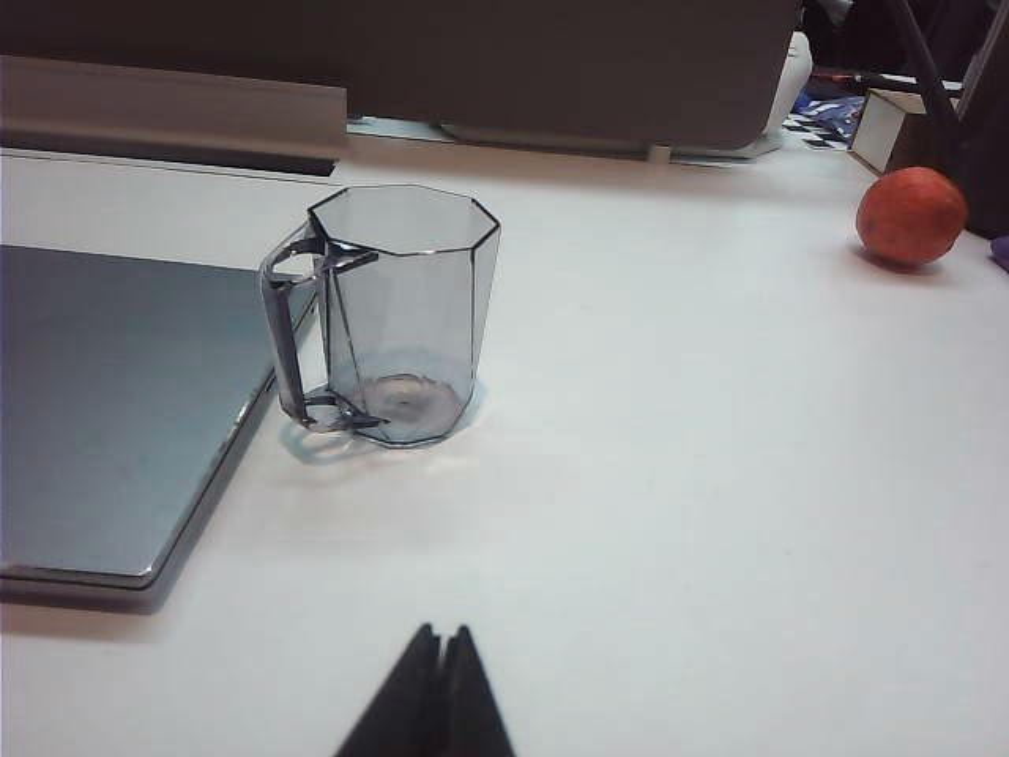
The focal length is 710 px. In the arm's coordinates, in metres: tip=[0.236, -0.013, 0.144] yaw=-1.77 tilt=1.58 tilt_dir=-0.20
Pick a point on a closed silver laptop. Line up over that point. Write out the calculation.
Closed silver laptop: at (111, 410)
Going straight down, the gripper lands: below the image
Offset right in the image ≈ -0.155 m
Offset up in the image ≈ 0.188 m
Image right, in the arm's axes = (cos(yaw), sin(yaw)) = (cos(-1.77), sin(-1.77)) = (-0.198, -0.980)
Image up, in the arm's axes = (-sin(yaw), cos(yaw)) = (0.980, -0.198)
Move = offset right × image right + offset up × image up = -0.155 × (-0.198, -0.980) + 0.188 × (0.980, -0.198) = (0.215, 0.115) m
New position = tip + move = (0.236, -0.013) + (0.215, 0.115) = (0.451, 0.102) m
Distance to move = √(0.215² + 0.115²) = 0.244 m
Already lined up (within 0.02 m)? 0.244 ≥ 0.02, so no
